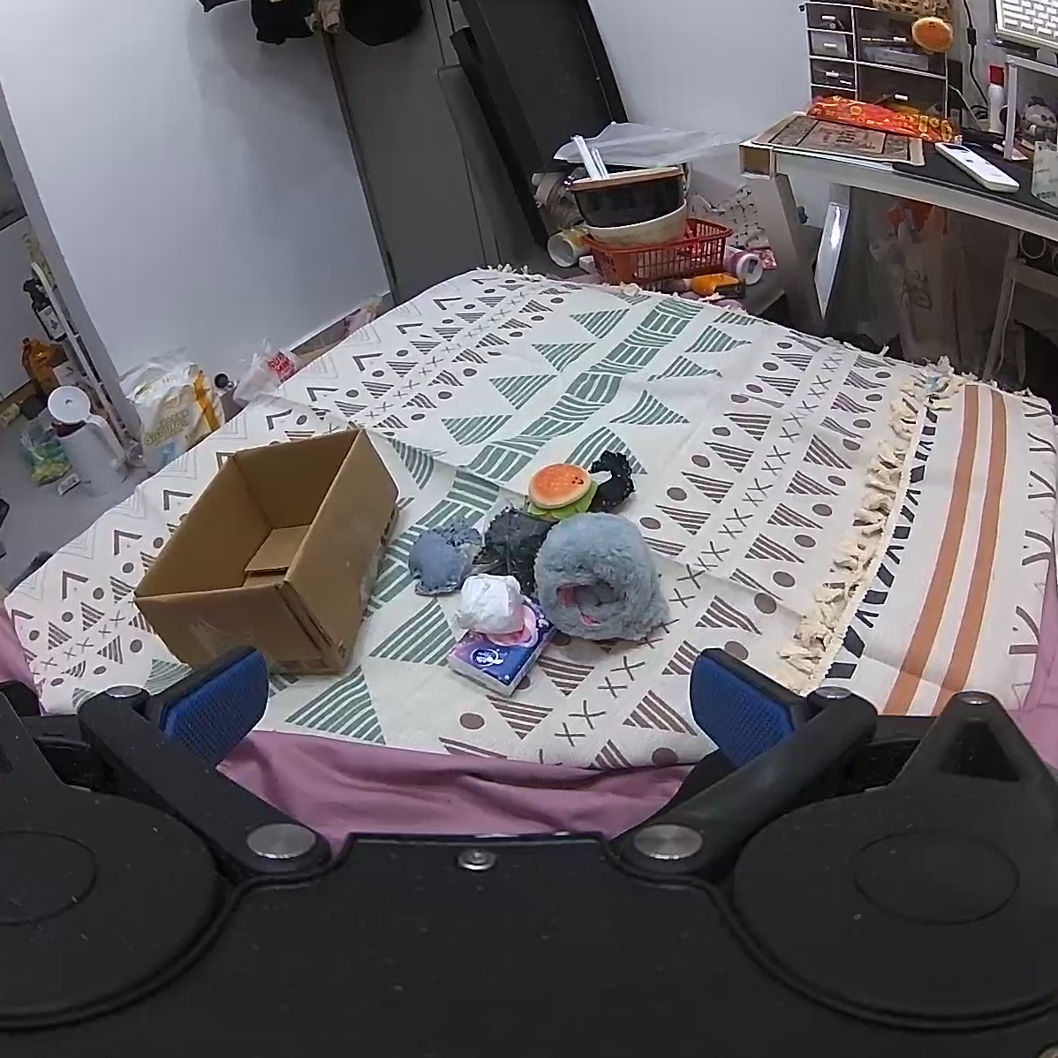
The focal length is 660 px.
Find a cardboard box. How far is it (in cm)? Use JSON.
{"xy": [278, 502], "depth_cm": 62.7}
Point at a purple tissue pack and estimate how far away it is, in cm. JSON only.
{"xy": [494, 661], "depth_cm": 43.6}
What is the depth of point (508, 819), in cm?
37.6
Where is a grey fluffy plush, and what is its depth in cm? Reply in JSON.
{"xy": [597, 573], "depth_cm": 41.8}
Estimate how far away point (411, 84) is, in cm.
147.1
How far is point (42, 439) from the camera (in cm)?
172.1
